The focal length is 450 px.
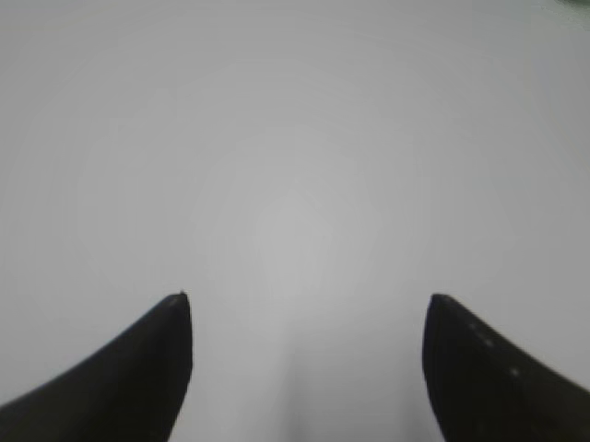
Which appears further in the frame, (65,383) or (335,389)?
(335,389)

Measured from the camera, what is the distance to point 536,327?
0.270 meters

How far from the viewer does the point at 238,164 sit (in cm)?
31.4

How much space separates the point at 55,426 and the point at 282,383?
0.707 ft

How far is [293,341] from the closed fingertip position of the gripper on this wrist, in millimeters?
162

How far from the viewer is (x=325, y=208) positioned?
0.987 feet

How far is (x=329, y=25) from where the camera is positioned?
1.132 ft

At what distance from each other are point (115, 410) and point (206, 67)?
30.2 centimetres

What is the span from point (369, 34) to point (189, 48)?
13.6 cm

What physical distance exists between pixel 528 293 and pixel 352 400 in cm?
12.4

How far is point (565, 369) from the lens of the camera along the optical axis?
0.262 meters

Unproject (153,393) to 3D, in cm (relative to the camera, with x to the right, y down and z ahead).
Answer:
(-2.9, 3.8, 9.3)

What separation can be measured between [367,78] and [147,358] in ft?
0.924

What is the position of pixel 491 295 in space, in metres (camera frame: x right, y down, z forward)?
(0.118, 0.053, 0.277)

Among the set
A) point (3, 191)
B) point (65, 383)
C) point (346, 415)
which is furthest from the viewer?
point (3, 191)

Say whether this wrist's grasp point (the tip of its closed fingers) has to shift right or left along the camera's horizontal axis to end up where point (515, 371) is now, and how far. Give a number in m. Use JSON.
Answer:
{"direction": "right", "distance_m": 0.037}

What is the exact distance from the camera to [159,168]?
0.316 m

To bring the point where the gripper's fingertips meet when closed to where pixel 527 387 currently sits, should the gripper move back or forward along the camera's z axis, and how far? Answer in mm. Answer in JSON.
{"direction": "back", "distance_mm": 44}

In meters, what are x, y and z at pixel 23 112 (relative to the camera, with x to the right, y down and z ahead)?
(-0.202, -0.070, 0.336)

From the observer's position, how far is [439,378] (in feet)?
0.355

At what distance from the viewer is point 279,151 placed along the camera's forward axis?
1.036ft

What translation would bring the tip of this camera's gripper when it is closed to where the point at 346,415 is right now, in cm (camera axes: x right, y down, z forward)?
(2.5, 8.4, 13.5)

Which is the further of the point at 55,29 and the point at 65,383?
the point at 55,29

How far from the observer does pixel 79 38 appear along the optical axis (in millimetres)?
354

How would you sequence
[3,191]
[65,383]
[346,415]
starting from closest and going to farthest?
[65,383]
[346,415]
[3,191]

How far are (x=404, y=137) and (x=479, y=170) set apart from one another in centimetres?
5.4

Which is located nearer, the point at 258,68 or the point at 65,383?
the point at 65,383
